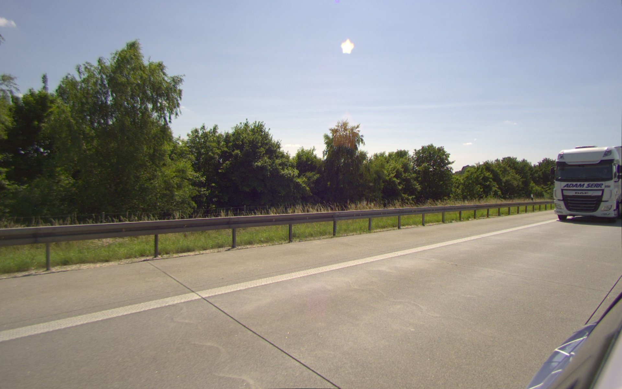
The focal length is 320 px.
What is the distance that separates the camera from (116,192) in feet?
67.7

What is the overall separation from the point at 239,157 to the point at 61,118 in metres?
17.0

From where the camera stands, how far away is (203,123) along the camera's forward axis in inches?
1376

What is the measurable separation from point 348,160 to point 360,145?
2332 mm

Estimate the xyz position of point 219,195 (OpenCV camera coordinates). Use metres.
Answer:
(-8.57, 0.48, 31.49)

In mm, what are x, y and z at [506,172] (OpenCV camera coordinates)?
(48814, -4314, 78706)

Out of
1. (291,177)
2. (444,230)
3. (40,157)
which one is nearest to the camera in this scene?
(444,230)

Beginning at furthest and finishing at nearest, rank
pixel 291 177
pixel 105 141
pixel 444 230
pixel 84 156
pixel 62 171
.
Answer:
pixel 291 177
pixel 62 171
pixel 105 141
pixel 84 156
pixel 444 230

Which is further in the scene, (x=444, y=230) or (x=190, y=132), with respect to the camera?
(x=190, y=132)

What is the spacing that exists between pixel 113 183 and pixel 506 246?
2339cm

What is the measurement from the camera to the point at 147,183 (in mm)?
22654

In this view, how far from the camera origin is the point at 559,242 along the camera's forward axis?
9.60 m

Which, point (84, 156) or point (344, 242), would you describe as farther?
point (84, 156)

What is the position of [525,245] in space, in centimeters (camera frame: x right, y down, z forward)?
(612, 146, 901)

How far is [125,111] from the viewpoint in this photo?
19.0 metres

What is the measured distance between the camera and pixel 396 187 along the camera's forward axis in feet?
148

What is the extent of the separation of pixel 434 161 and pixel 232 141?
3803 cm

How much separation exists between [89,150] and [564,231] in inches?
1047

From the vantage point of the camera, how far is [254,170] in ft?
103

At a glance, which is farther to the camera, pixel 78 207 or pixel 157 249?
pixel 78 207

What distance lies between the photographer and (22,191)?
18.4 metres

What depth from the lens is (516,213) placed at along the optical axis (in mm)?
22014

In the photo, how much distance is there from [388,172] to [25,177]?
39257 mm
